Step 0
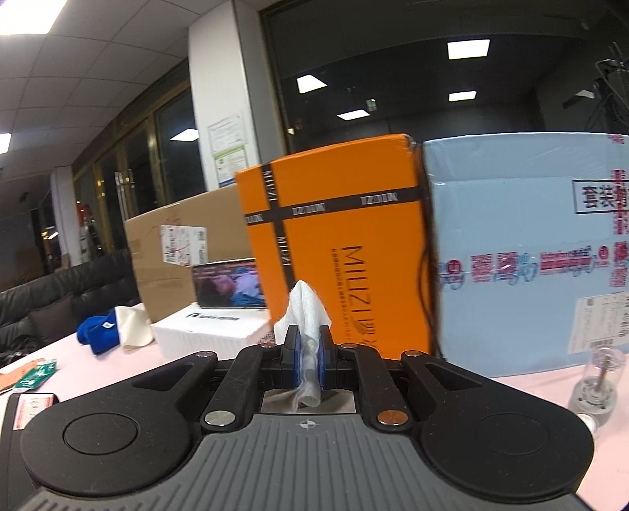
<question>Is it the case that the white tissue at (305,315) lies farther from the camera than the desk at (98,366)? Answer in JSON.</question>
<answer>{"estimate": false}</answer>
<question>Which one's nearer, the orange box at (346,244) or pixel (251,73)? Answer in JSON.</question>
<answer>{"estimate": "orange box at (346,244)"}</answer>
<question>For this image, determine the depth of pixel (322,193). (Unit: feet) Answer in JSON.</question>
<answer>{"estimate_ft": 1.0}</answer>
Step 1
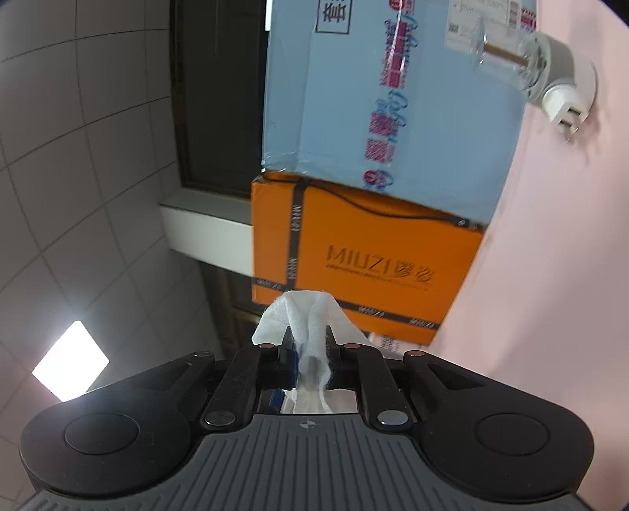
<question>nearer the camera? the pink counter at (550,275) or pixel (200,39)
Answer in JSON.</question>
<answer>{"estimate": "pink counter at (550,275)"}</answer>
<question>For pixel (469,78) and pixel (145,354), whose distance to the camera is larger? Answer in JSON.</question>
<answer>{"estimate": "pixel (145,354)"}</answer>
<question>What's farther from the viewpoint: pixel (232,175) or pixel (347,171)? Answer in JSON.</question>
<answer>{"estimate": "pixel (232,175)"}</answer>
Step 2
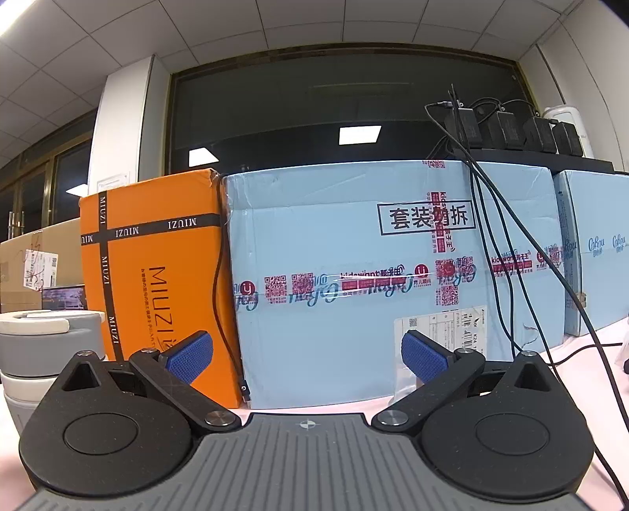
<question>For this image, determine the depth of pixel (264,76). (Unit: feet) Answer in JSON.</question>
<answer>{"estimate_ft": 7.3}</answer>
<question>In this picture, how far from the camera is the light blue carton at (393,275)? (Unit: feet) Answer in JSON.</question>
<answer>{"estimate_ft": 1.1}</answer>
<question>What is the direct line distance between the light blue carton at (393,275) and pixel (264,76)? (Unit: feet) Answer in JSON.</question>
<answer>{"estimate_ft": 8.5}</answer>
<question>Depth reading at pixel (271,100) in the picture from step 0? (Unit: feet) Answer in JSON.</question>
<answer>{"estimate_ft": 6.3}</answer>
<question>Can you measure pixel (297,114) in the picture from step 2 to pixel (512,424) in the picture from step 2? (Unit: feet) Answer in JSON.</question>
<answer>{"estimate_ft": 9.4}</answer>
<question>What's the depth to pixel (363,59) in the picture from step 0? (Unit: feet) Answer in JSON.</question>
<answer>{"estimate_ft": 8.9}</answer>
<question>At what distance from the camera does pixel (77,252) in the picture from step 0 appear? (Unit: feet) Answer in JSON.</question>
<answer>{"estimate_ft": 11.5}</answer>
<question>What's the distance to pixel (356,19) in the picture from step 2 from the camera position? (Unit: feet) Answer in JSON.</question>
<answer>{"estimate_ft": 5.3}</answer>
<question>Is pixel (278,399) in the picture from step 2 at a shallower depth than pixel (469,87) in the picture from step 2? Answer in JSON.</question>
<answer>{"estimate": true}</answer>
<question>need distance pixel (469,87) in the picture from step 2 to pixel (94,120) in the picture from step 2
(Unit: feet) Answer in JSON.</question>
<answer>{"estimate_ft": 12.5}</answer>
